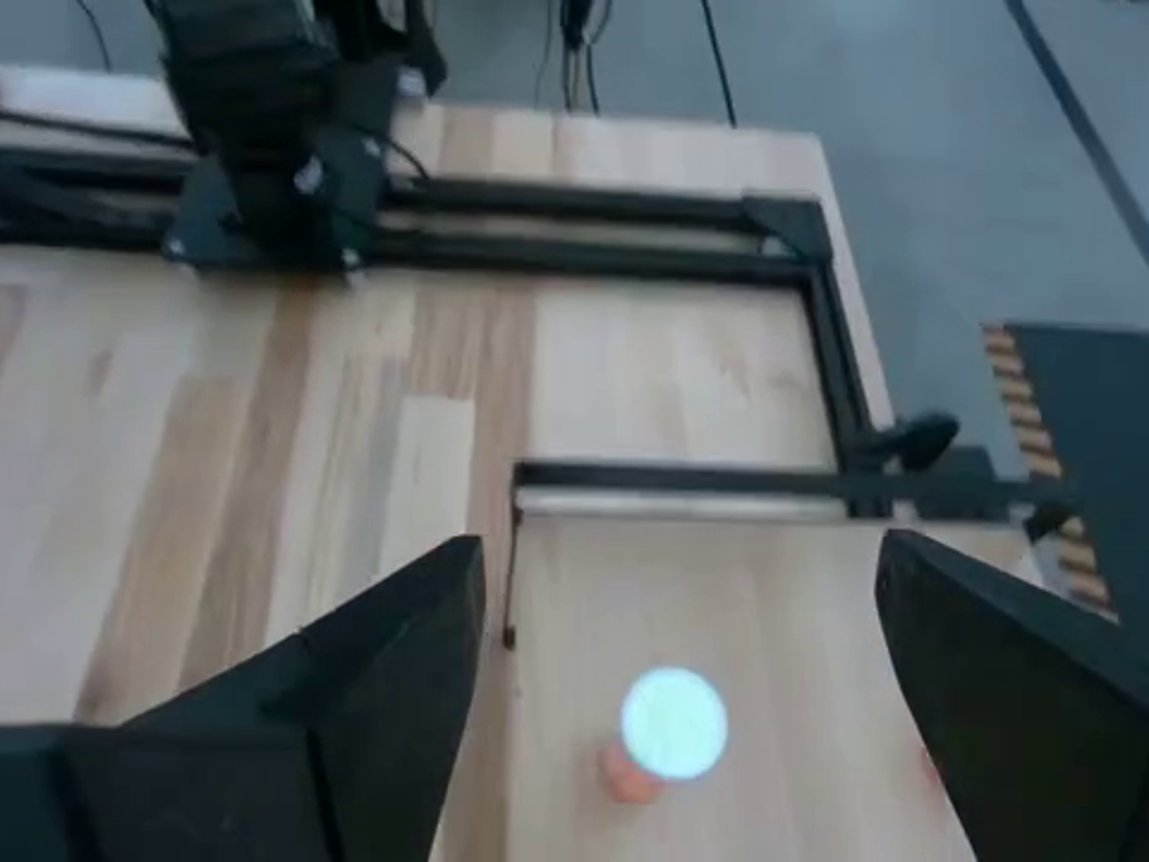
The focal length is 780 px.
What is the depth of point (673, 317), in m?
0.535
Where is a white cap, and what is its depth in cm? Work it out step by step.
Location: (673, 705)
Edge pixels: (673, 669), (673, 779)
Size in pixels = 779 − 669 = 110 px
Physical size ≈ 2.6 cm
Depth = focal length × physical size ÷ size in pixels = 780 × 2.6 ÷ 110 = 18.4 cm
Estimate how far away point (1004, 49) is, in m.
2.538
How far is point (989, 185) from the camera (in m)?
2.122
